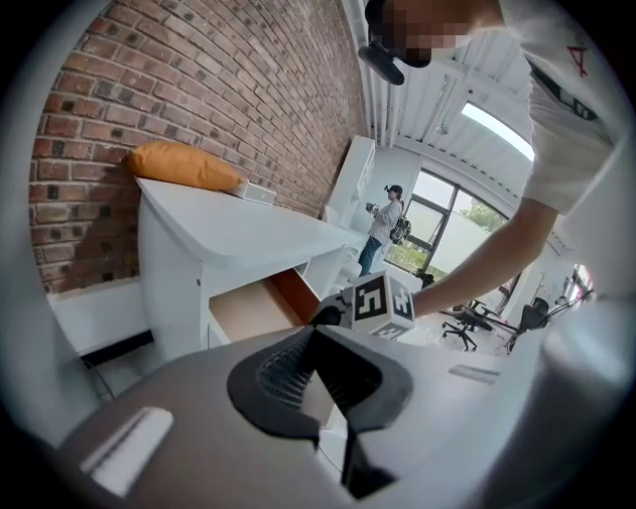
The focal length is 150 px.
**Question:** What distance is the drawer at x=252, y=309 from the camera at? Reply in plain English.
**Answer:** Depth: 0.36 m.

**Question:** Tell me the distance between the spot at pixel x=333, y=392 and the drawer at x=252, y=309. Reply in plain English.
**Answer:** Roughly 0.34 m in a straight line.

**Question:** Please estimate how far the spot at pixel x=290, y=331 lies from the spot at pixel x=353, y=184. Reply in plain English.
**Answer:** About 1.94 m.

**Question:** Find the depth of the spot at pixel x=329, y=154. Reply in plain English.
**Answer:** About 1.43 m from the camera.

**Question:** Range to the spot at pixel x=333, y=392? Reply in plain English.
**Answer:** Approximately 0.08 m.

**Question:** What distance is there between the spot at pixel x=329, y=154 and the spot at pixel x=431, y=164? Reply in plain English.
**Answer:** My estimate is 2.60 m.

**Question:** Please tell me the depth of the spot at pixel x=353, y=184 as seen from the camera. Reply in plain English.
**Answer:** 1.75 m from the camera.

**Question:** Say whether the spot at pixel x=430, y=252 sits closer to the lens than the spot at pixel x=431, y=164 does. Yes or no?
**Answer:** No

